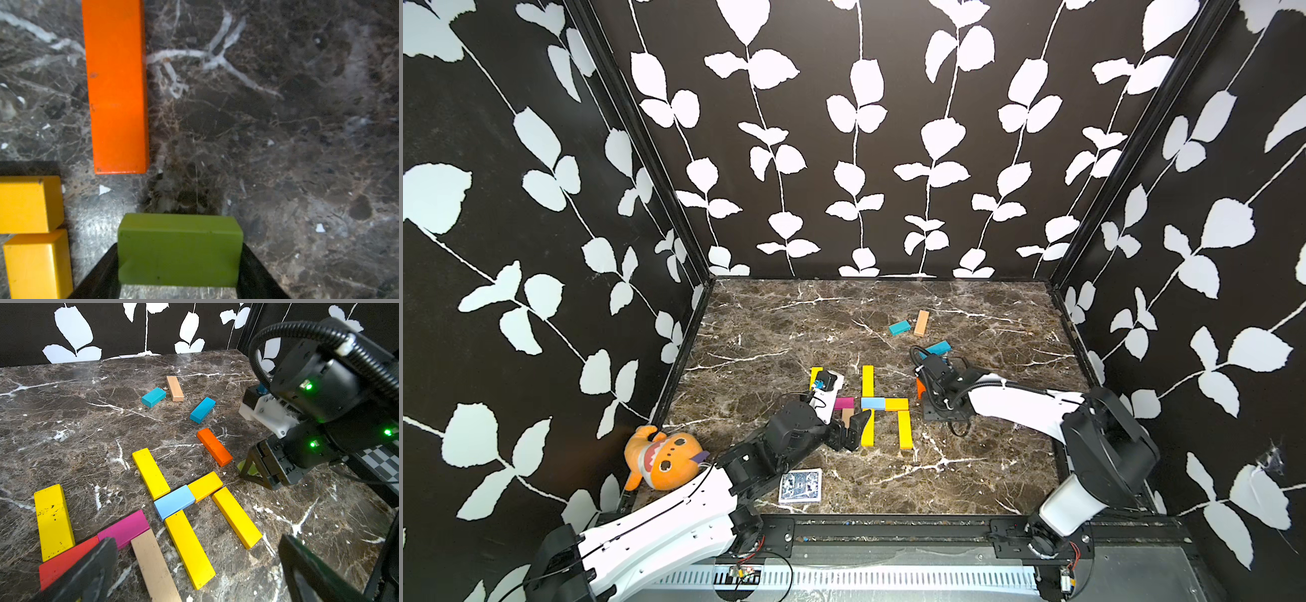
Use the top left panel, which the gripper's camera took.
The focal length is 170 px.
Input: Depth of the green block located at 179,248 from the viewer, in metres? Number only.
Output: 0.08
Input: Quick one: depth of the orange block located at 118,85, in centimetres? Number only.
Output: 9
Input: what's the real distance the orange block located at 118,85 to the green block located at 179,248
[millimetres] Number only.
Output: 83
